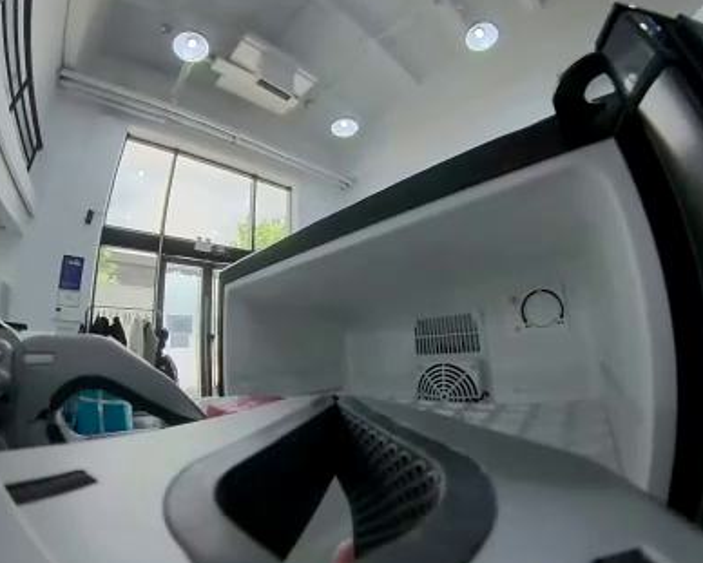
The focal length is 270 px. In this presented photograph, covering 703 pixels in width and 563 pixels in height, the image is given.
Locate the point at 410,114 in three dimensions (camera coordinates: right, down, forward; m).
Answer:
(1.120, -3.081, 4.517)

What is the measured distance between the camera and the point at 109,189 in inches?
108.74

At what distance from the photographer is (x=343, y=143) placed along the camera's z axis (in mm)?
5445

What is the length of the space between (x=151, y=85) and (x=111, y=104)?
68.6cm

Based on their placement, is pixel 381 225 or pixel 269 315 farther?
pixel 269 315

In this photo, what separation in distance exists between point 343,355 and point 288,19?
4639 millimetres

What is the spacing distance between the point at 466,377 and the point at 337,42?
4879 mm

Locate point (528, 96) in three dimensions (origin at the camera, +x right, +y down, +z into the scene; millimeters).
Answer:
(2713, -2745, 3226)

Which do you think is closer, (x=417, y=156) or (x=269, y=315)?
(x=269, y=315)

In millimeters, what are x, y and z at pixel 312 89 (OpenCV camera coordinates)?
(-665, -3374, 4132)

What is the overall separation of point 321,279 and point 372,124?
229.13 inches

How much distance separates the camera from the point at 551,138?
94 millimetres

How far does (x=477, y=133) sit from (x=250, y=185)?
3.928 meters

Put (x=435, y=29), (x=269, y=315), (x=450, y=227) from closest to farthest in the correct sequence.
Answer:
(x=450, y=227)
(x=269, y=315)
(x=435, y=29)

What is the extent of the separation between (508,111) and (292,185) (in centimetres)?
393.2

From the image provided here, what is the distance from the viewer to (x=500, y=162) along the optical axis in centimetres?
11.0

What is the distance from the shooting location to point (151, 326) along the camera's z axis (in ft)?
9.768

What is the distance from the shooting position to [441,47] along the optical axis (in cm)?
357.7

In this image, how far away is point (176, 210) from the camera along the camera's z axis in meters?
3.558

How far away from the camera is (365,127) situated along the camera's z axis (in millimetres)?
5153

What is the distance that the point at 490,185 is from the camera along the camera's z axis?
0.115m

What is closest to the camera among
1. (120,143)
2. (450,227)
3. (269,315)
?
(450,227)
